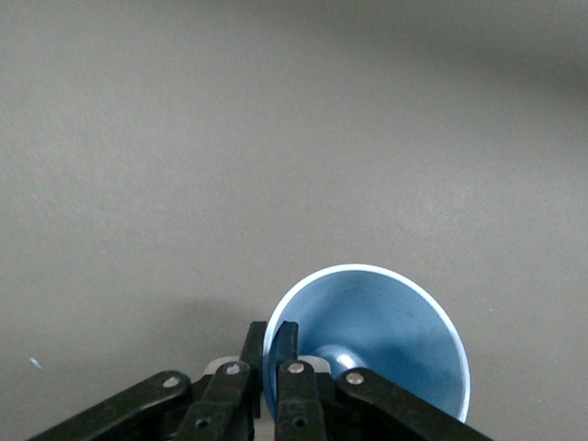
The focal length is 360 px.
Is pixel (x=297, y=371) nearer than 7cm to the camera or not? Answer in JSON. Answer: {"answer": false}
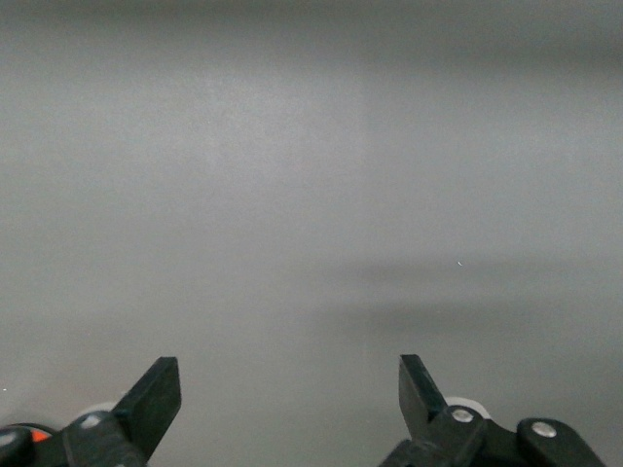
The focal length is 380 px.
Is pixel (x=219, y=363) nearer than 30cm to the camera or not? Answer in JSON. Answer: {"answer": false}
